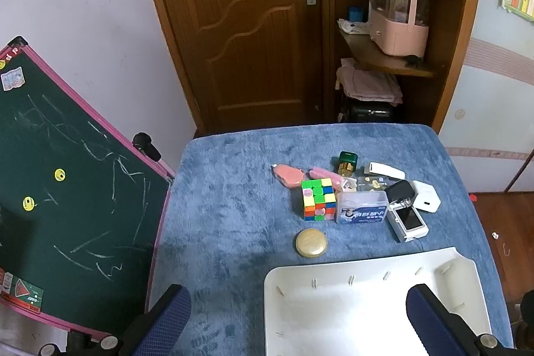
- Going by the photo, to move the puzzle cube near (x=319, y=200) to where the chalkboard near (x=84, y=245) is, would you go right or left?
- left
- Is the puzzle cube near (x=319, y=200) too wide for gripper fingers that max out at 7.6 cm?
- nope
